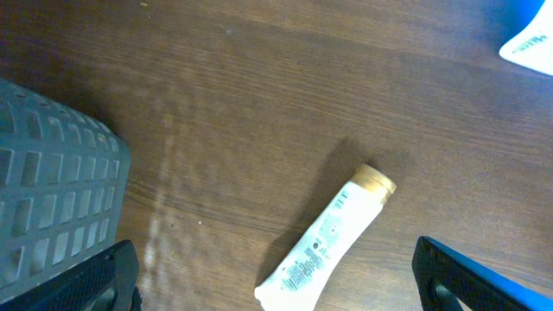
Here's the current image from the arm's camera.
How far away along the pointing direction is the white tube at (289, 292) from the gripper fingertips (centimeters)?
14.3 cm
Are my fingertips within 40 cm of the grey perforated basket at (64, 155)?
Yes
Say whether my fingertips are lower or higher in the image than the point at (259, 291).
Higher
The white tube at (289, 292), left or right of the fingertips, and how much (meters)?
Right by 0.014 m
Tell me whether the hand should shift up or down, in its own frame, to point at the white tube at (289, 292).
Down
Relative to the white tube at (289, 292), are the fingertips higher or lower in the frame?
Higher
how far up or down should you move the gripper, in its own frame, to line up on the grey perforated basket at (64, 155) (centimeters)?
Down by 3.1 cm
